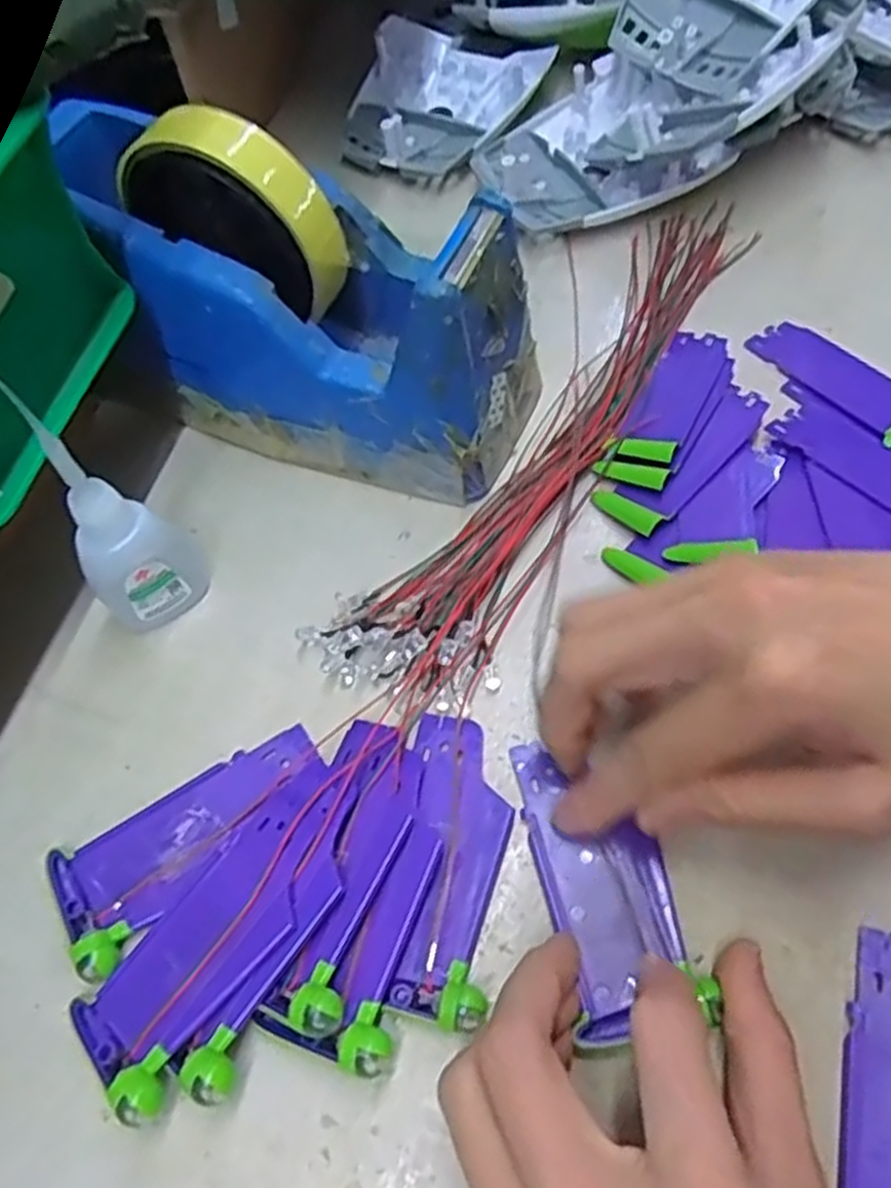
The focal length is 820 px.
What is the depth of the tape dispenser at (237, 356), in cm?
30.8
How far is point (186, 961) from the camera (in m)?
0.234
